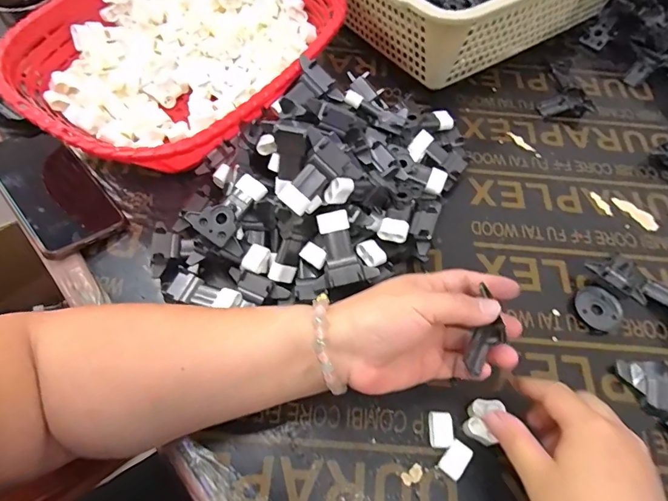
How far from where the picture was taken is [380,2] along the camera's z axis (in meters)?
0.500

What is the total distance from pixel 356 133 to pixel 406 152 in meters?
0.070

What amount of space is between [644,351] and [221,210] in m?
0.398

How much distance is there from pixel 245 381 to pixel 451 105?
0.424 meters

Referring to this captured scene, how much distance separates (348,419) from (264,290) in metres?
0.128

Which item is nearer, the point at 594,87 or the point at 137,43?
the point at 137,43

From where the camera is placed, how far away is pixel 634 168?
1.650ft

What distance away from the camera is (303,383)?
0.294 m

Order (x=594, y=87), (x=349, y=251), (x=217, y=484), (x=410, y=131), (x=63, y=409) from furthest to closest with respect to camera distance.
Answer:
(x=594, y=87), (x=410, y=131), (x=349, y=251), (x=217, y=484), (x=63, y=409)

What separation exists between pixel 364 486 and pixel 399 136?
0.321m

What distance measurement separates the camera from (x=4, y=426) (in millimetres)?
270

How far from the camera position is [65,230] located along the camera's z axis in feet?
1.327

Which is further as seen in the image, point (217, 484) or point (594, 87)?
point (594, 87)

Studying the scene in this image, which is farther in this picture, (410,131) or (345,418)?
(410,131)

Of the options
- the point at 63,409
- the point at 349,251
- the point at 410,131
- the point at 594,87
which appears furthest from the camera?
the point at 594,87

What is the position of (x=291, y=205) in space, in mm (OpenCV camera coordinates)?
(-36, -38, 365)

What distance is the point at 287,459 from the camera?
1.099 feet

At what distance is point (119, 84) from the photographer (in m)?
0.488

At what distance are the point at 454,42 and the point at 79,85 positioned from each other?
407 millimetres

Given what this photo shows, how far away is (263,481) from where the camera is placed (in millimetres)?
327

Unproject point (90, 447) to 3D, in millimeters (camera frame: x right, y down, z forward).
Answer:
(-170, 137, 302)

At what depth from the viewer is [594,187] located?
48.7 centimetres

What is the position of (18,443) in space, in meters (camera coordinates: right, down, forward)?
(-0.201, 0.123, 0.275)
